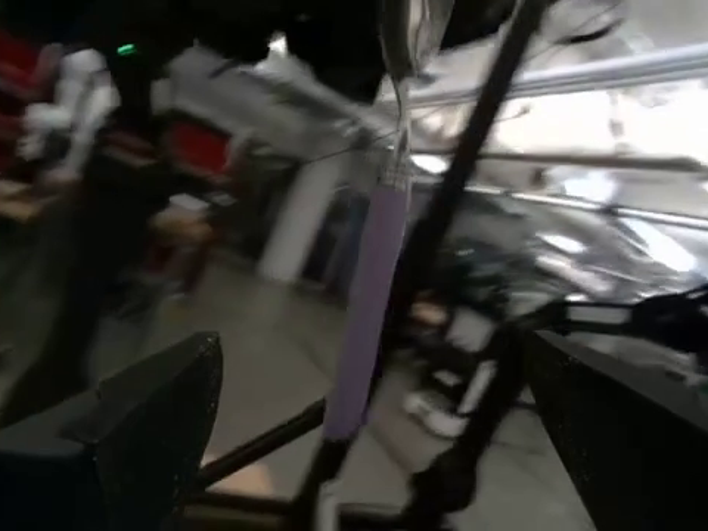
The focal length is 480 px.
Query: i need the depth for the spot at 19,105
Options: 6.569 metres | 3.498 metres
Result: 3.498 metres
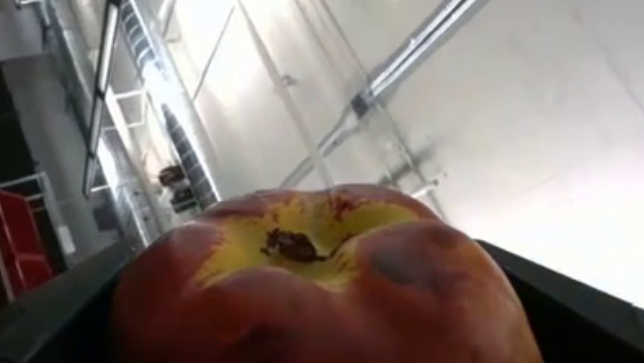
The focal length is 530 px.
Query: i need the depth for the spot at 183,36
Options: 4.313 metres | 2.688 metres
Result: 4.313 metres
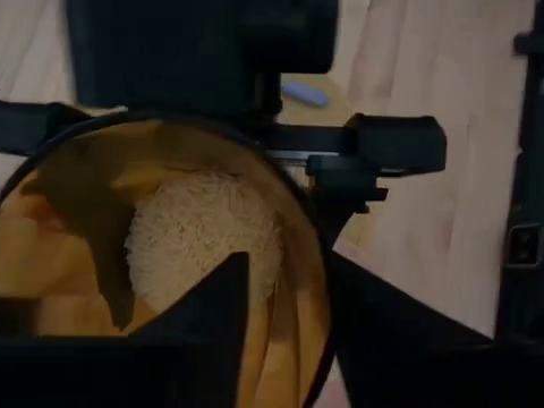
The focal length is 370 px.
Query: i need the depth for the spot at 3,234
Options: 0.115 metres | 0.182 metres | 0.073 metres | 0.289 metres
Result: 0.115 metres
